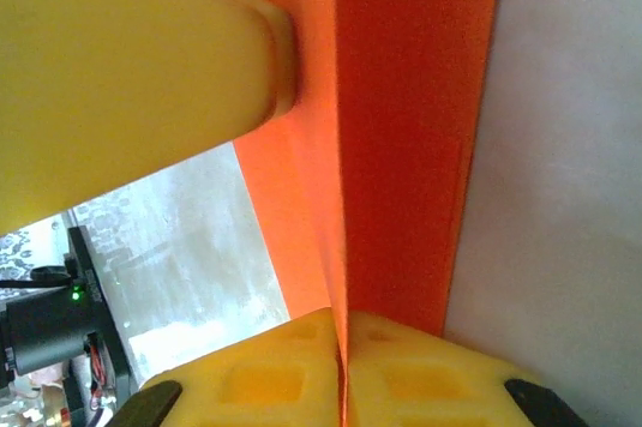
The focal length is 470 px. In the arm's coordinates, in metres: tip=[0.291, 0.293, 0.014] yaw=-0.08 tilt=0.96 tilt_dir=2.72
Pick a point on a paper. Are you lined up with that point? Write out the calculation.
Paper: pixel (411, 101)
Spot straight below the gripper: (376, 322)
Gap right in the picture ≈ 0.015 m
Gap up in the picture ≈ 0.046 m
Picture right, in the arm's axes = (cos(yaw), sin(yaw)) = (cos(-0.08), sin(-0.08)) = (0.997, -0.080)
Picture up, in the arm's axes = (-sin(yaw), cos(yaw)) = (0.080, 0.997)
Move = gap right · picture right + gap up · picture up = 0.015 · (0.997, -0.080) + 0.046 · (0.080, 0.997) = (0.019, 0.045) m
Target = tip + move = (0.291, 0.293) + (0.019, 0.045) = (0.310, 0.338) m
Distance to move = √(0.019² + 0.045²) = 0.049 m
Lined up (within 0.02 m)? 0.049 ≥ 0.02, so no
